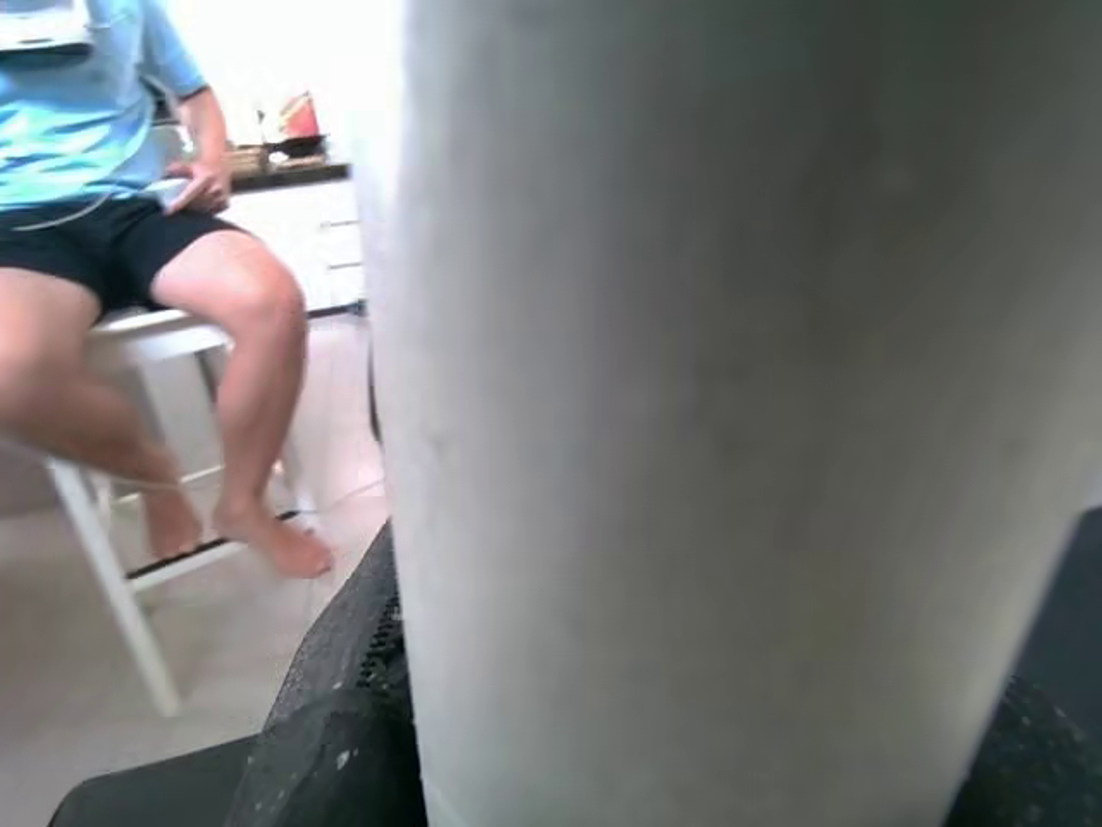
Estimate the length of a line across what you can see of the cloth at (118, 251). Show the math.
Physical span ≈ 14.5 cm
Opposite edges: (115, 200), (122, 307)
Apparent span = √((122 − 115)² + (307 − 200)²) = 107 px
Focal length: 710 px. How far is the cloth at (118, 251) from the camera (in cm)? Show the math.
Depth = focal length × physical span ÷ apparent span = 710 × 14.5 ÷ 107 = 96.2 cm
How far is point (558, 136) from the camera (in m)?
0.044
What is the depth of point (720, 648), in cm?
5.5
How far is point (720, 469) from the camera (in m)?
0.049
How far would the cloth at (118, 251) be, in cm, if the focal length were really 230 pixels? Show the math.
Depth = focal length × physical span ÷ apparent span = 230 × 14.5 ÷ 107 = 31.2 cm
